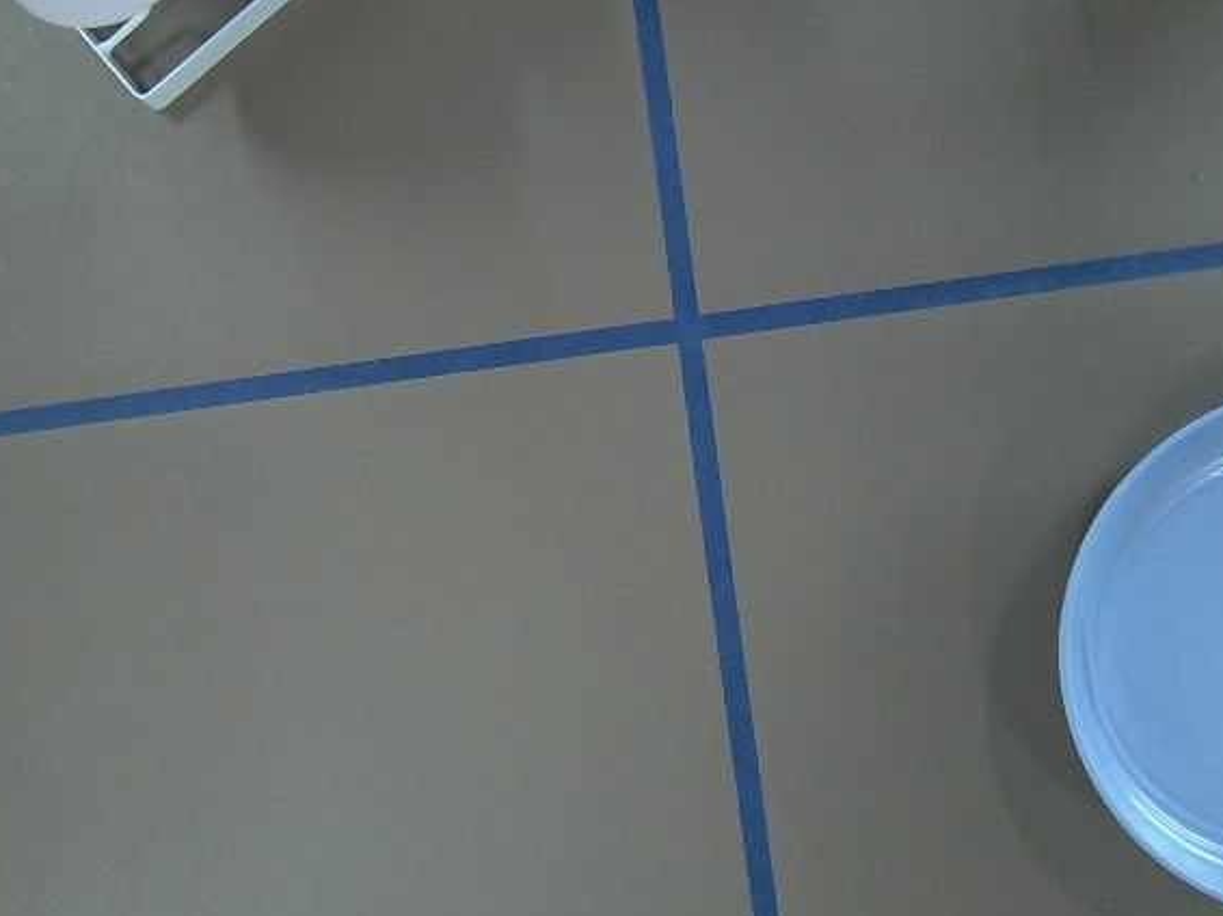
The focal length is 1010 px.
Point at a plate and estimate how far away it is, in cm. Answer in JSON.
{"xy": [1176, 597], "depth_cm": 37.9}
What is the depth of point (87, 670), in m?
0.381
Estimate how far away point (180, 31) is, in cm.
41.1
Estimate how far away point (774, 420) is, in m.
0.393
